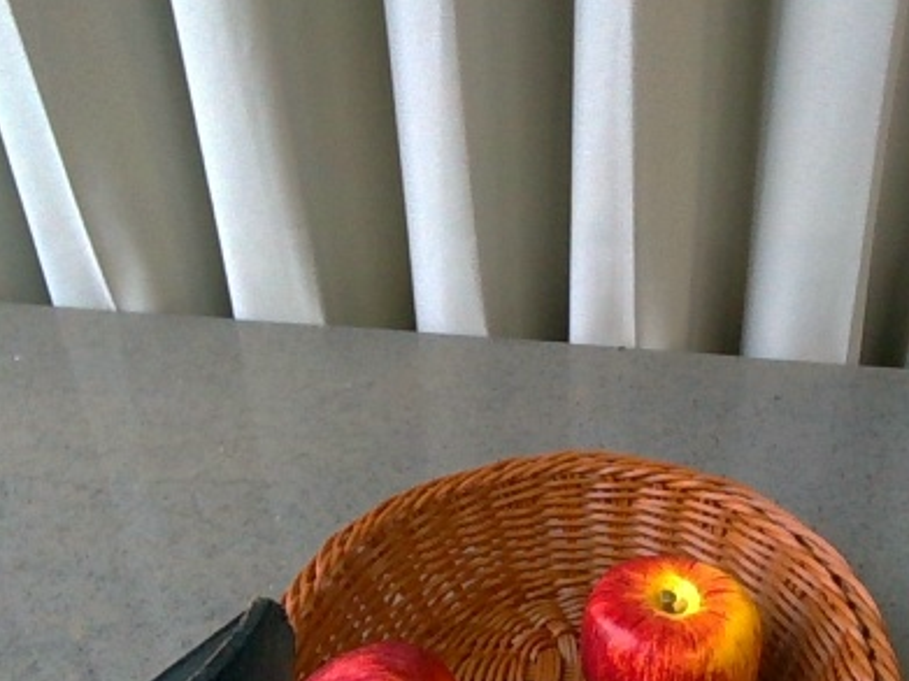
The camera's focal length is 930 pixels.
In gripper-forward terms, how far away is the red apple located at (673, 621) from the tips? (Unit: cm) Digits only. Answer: 17.8
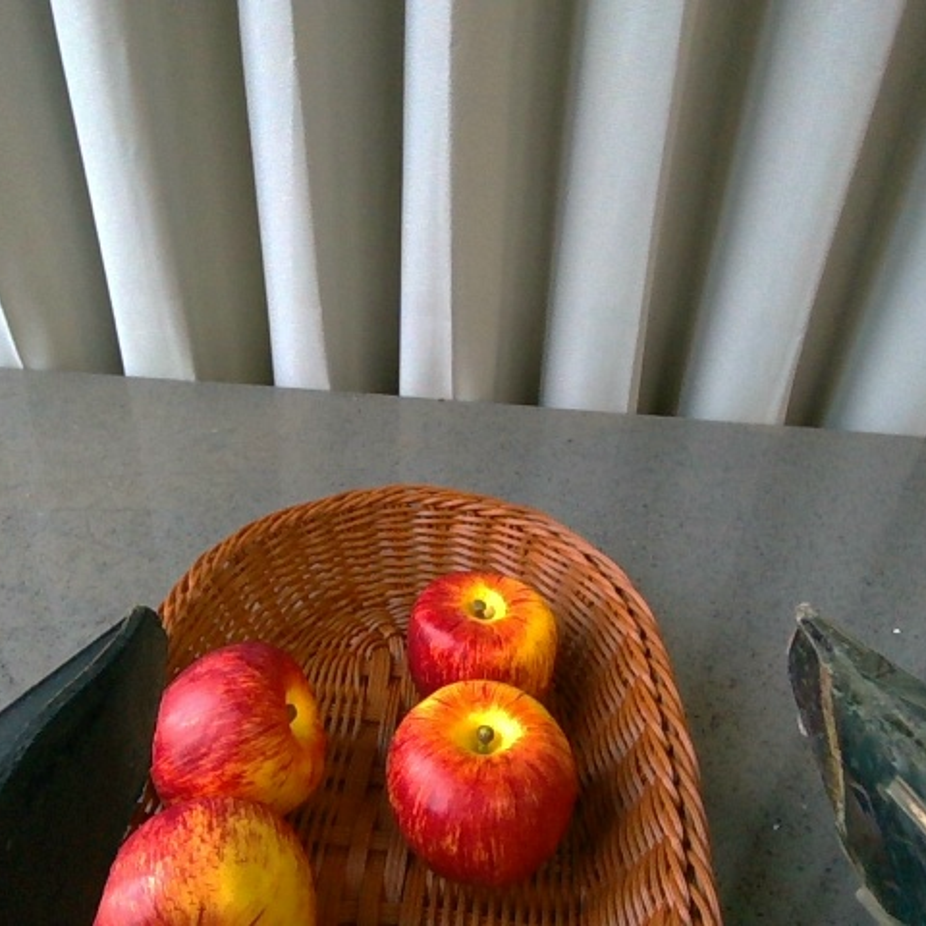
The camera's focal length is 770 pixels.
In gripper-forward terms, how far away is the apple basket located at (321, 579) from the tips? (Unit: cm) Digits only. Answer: 27.1
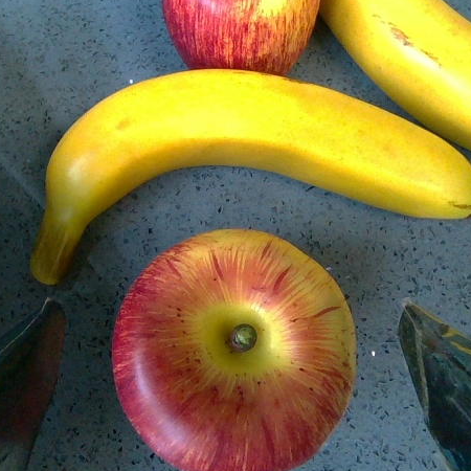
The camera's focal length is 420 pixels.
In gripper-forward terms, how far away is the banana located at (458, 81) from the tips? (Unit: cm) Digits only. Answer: 10.4
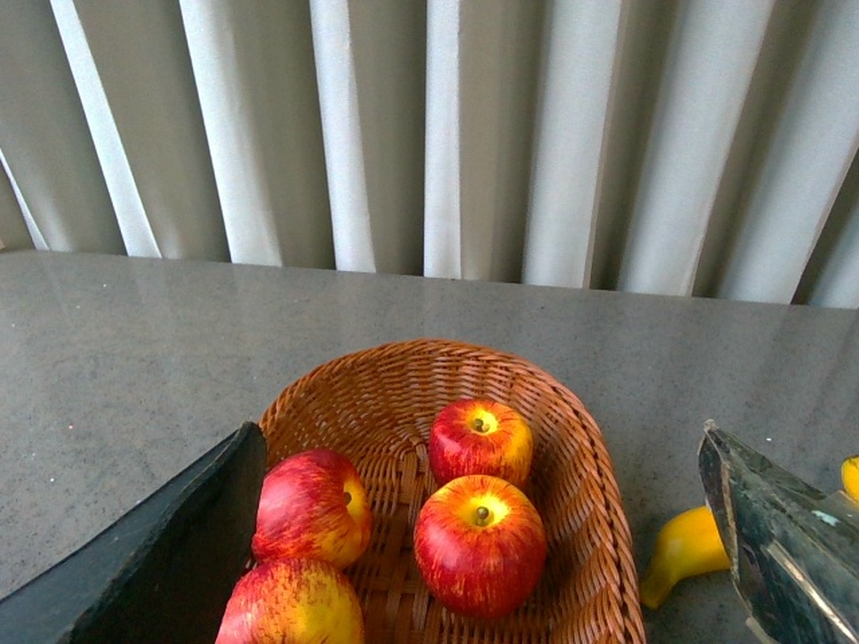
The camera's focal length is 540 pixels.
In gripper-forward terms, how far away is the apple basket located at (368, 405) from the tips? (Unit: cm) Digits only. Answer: 26.9
